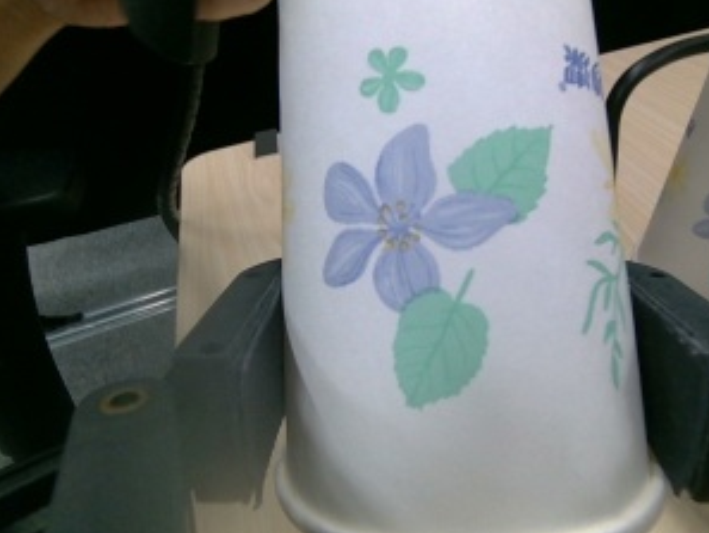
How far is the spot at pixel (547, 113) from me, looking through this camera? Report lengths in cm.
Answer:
about 5.9 centimeters
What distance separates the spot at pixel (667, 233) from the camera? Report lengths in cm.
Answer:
about 16.9 centimeters
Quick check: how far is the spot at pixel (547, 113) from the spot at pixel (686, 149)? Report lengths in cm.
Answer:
about 13.1 centimeters
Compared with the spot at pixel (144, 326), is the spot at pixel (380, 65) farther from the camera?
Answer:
nope
